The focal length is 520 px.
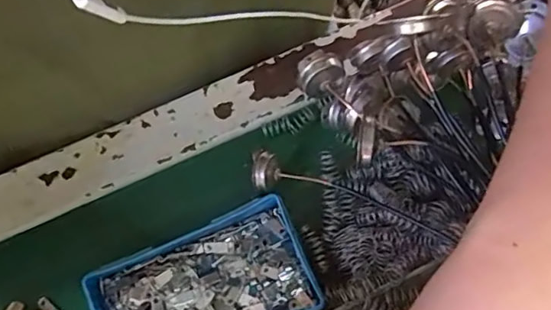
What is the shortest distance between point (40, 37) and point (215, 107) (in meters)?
0.10

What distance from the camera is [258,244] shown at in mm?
303

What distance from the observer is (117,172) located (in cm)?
33.5

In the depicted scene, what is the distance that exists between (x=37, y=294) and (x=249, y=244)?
4.90 inches

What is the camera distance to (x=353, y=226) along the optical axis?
0.29 m

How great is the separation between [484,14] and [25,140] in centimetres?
27.6

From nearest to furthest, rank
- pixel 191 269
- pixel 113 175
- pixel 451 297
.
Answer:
1. pixel 451 297
2. pixel 191 269
3. pixel 113 175

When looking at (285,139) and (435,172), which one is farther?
(285,139)

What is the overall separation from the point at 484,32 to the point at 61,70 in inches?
8.79

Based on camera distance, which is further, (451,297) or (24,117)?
(24,117)

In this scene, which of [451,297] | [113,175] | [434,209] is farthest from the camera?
[113,175]

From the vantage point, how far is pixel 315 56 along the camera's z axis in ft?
0.89

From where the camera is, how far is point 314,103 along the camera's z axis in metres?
0.33

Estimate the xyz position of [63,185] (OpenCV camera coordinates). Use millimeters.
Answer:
(-125, 19, 338)

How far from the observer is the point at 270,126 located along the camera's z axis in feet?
1.09

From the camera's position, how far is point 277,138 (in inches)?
12.93

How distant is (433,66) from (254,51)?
0.13m

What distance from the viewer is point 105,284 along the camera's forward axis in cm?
30.1

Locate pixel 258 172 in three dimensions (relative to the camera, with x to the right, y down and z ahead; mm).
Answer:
(-8, 11, 302)

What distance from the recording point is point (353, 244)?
0.924 ft

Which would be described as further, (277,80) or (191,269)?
(277,80)

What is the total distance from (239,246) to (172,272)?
0.130 feet

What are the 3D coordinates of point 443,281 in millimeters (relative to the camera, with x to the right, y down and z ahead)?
(59, 44, 171)
